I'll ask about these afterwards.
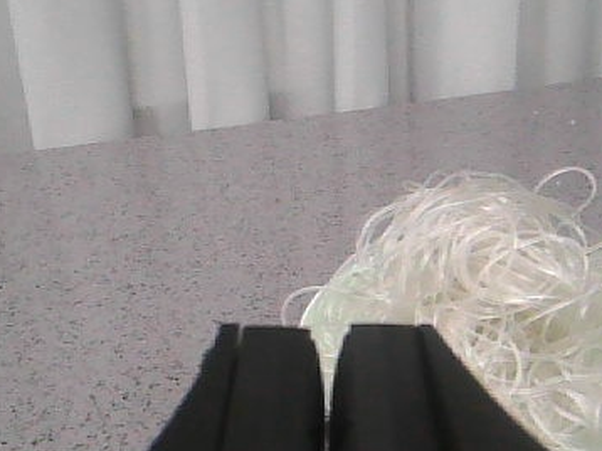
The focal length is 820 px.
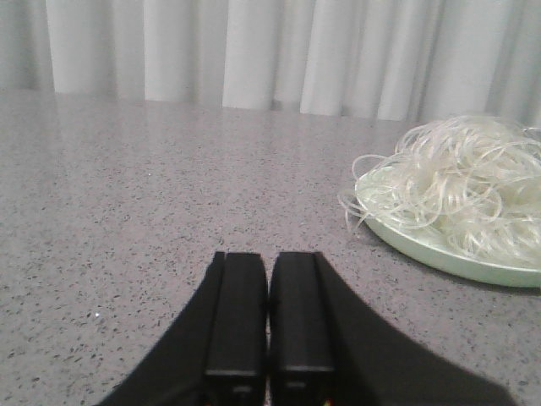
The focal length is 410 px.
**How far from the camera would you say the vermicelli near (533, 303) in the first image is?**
Roughly 33.6 centimetres

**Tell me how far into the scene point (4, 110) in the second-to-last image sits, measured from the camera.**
Roughly 72.6 centimetres

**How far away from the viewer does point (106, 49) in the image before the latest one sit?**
Roughly 70.1 centimetres

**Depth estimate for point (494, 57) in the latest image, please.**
Roughly 65.8 centimetres

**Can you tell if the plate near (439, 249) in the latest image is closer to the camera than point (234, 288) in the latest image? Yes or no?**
No

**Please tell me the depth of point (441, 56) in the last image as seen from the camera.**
Roughly 68.9 centimetres

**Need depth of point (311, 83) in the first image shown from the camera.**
Roughly 75.3 centimetres

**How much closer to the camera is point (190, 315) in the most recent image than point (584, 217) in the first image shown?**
44.5 centimetres

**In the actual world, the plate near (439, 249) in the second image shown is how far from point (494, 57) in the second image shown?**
Roughly 51.5 centimetres

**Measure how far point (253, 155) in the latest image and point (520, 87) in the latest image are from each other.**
Roughly 50.6 centimetres

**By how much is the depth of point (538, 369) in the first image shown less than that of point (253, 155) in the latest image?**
14.7 centimetres

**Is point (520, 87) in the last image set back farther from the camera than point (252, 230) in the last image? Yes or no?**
Yes

